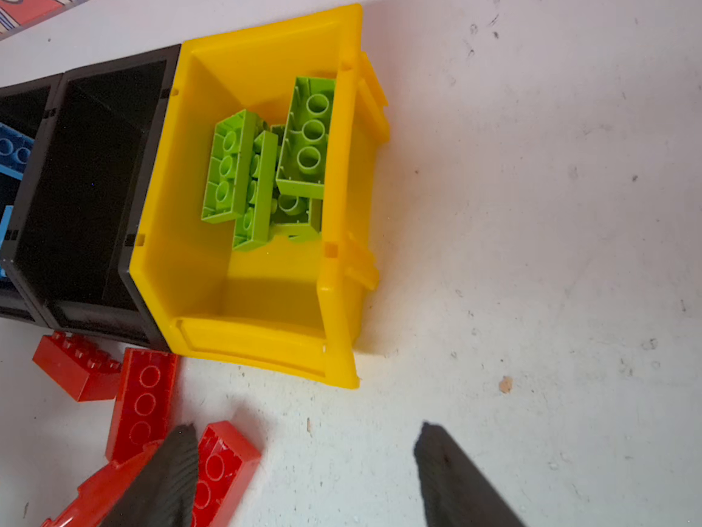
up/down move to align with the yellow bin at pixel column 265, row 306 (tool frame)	down by 0.08 metres
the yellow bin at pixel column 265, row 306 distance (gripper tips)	0.18 metres
